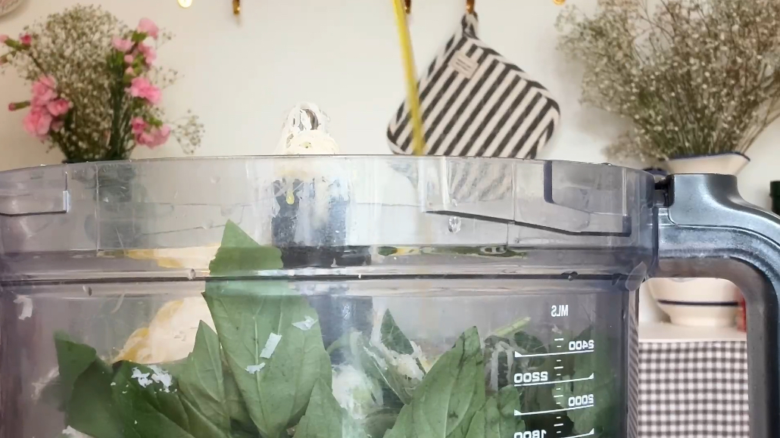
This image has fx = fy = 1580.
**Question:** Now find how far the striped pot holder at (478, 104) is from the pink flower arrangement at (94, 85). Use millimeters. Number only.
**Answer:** 403

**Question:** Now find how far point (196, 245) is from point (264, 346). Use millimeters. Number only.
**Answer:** 49

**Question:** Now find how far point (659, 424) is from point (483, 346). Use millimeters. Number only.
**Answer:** 781

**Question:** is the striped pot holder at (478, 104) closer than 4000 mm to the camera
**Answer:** Yes.

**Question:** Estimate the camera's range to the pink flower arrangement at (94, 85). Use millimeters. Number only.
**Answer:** 1514

